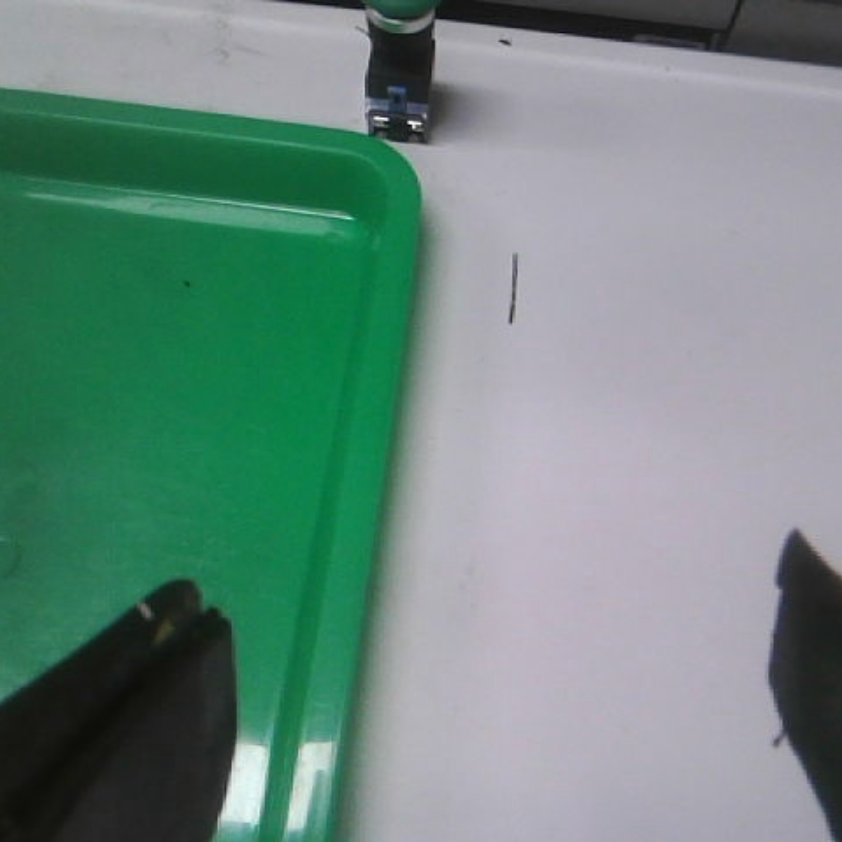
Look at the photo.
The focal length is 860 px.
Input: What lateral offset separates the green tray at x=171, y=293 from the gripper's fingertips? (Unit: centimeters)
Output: 13.3 cm left
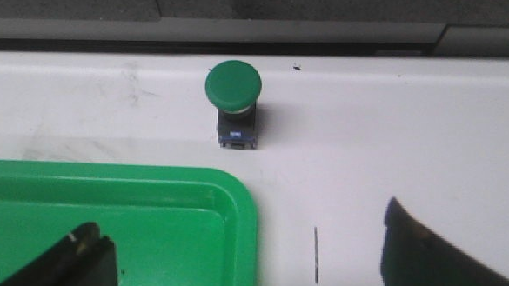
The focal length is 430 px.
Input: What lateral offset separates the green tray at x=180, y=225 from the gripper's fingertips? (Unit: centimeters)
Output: 4.7 cm left
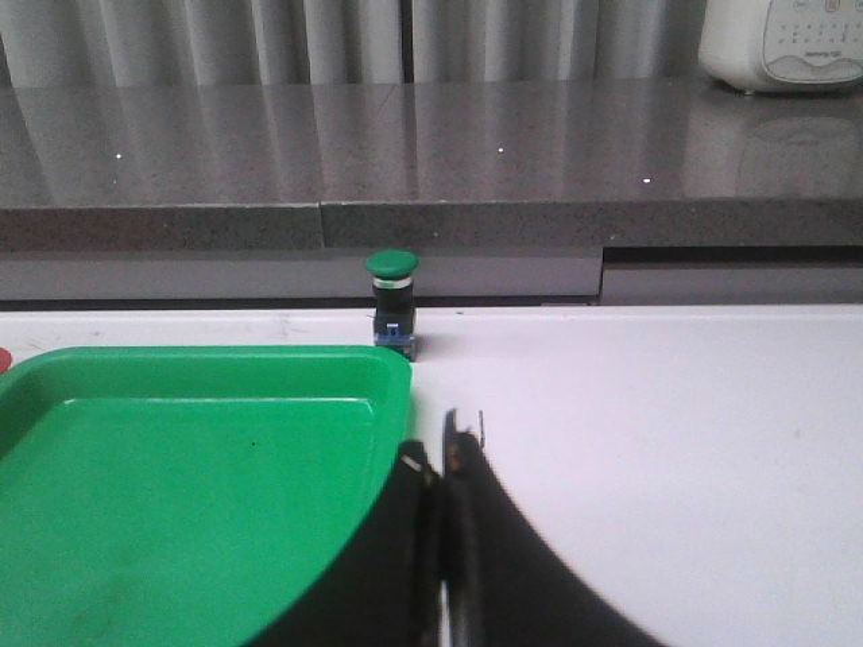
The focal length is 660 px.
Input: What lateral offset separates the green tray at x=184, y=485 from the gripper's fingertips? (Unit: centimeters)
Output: 14.0 cm left
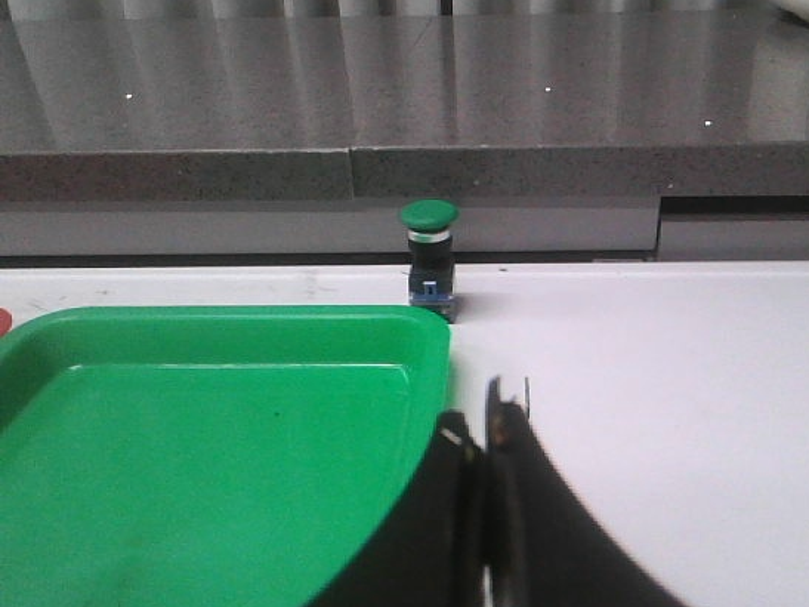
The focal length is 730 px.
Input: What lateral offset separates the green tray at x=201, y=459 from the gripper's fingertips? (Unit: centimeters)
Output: 14.0 cm left
